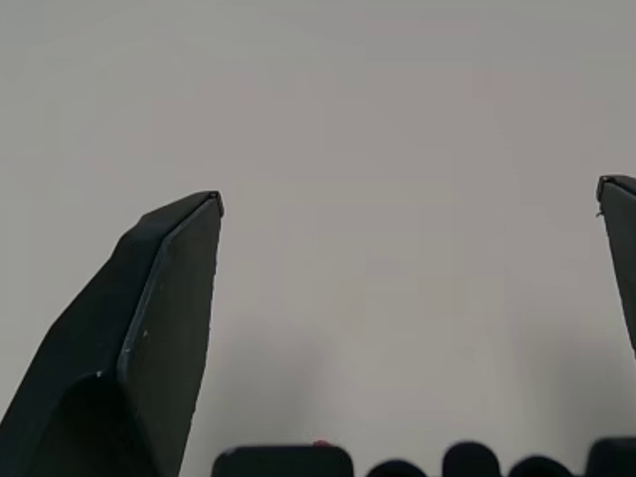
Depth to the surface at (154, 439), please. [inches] 3.5 inches
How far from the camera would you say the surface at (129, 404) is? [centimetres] 8.3 centimetres
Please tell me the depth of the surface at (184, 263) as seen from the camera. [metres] 0.107 metres
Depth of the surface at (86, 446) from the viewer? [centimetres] 8.2 centimetres
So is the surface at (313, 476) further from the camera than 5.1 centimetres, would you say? Yes
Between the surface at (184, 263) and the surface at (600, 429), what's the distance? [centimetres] 10.1 centimetres
